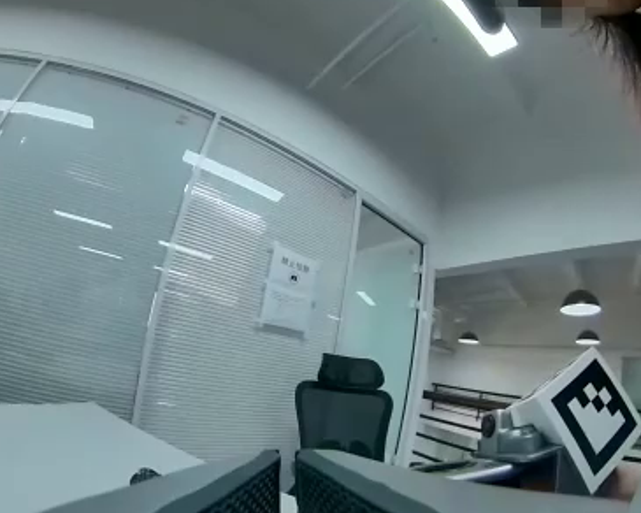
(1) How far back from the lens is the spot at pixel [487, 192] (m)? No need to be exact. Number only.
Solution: 2.3
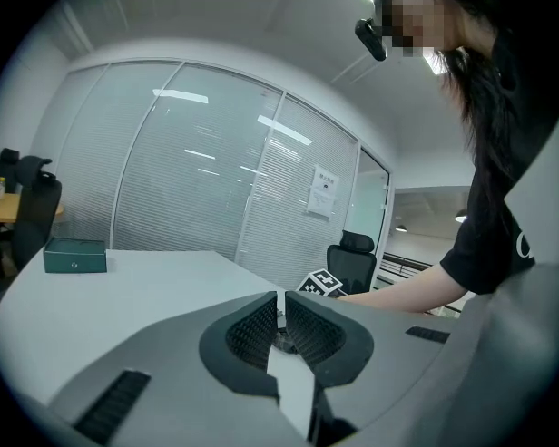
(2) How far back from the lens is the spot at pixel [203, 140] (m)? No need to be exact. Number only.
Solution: 0.9
